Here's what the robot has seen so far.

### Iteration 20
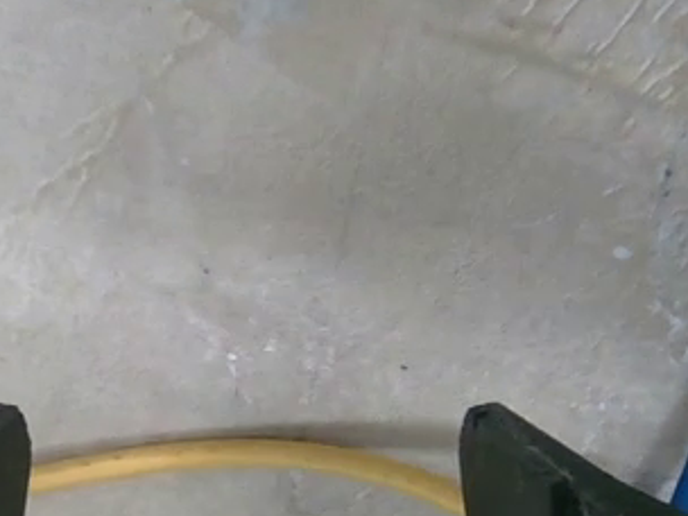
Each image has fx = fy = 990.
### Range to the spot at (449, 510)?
Looks like 20.8 cm.

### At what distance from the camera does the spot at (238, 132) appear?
I'd estimate 18.4 cm.

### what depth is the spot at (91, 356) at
Approximately 20.0 cm.

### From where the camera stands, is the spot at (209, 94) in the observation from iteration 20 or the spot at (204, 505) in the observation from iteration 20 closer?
The spot at (209, 94) in the observation from iteration 20, by the look of it.

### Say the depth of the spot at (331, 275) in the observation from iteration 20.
Maybe 19.3 cm.


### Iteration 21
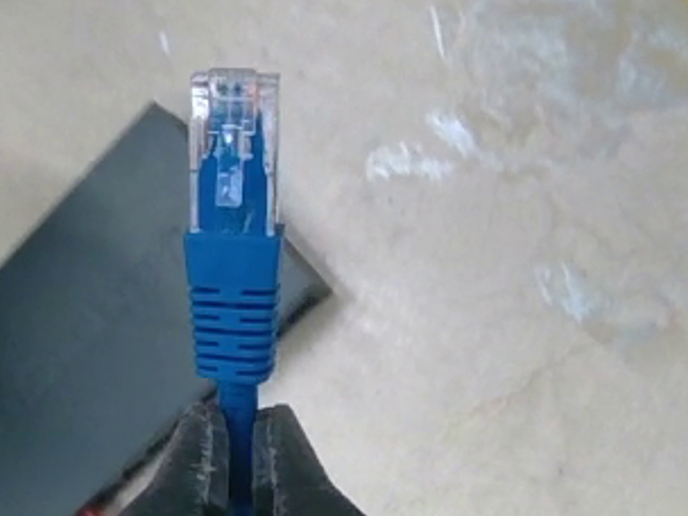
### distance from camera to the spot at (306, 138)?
Roughly 38.6 cm from the viewpoint.


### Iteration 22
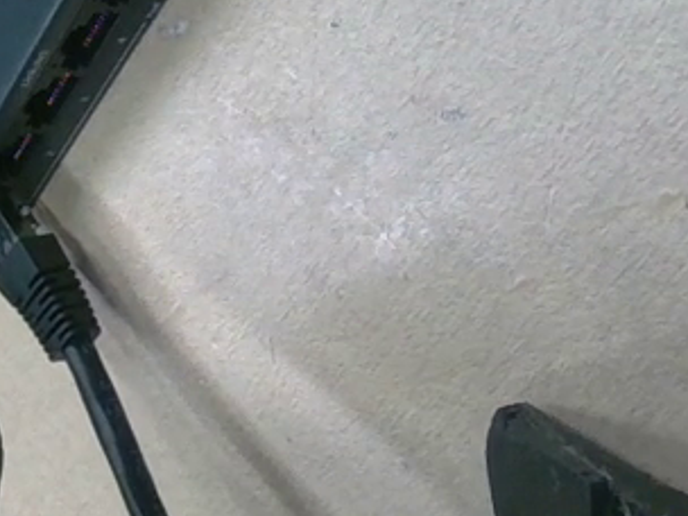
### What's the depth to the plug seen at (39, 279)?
Its depth is about 18.0 cm.

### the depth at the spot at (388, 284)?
It's about 16.2 cm away.

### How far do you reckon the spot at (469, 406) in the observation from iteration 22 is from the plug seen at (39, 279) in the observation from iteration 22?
Roughly 8.2 cm.

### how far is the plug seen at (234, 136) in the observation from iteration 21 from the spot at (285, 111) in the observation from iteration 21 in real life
That's roughly 26.0 cm.

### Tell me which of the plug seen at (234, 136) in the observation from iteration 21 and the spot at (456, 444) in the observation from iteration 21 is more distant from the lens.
The spot at (456, 444) in the observation from iteration 21, it's more distant.

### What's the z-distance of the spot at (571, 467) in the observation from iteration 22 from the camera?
11.4 cm, roughly.

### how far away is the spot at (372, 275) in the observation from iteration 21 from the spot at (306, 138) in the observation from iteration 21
About 6.0 cm apart.

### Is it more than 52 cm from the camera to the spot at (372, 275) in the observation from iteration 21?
nope

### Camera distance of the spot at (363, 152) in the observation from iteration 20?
I'd estimate 18.5 cm.

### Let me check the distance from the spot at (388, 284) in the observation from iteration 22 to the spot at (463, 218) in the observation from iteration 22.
roughly 1.7 cm

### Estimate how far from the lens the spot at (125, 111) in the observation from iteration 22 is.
Its depth is about 18.4 cm.

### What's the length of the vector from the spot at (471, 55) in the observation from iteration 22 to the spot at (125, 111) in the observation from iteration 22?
The distance is about 6.9 cm.

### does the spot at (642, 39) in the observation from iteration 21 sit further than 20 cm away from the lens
yep

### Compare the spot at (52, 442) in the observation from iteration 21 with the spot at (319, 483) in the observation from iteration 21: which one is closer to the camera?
I'd say the spot at (319, 483) in the observation from iteration 21.

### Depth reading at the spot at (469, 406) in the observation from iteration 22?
15.7 cm, roughly.

